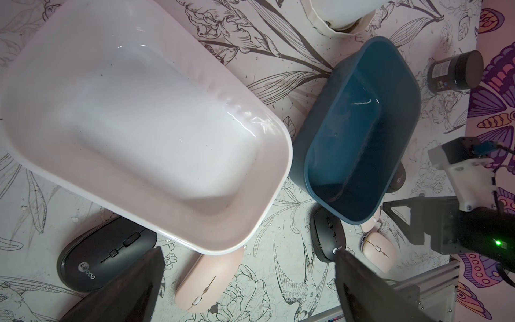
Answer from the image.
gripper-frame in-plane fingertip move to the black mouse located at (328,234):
Right: 14 centimeters, down: 17 centimeters
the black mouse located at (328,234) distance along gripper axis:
16 centimeters
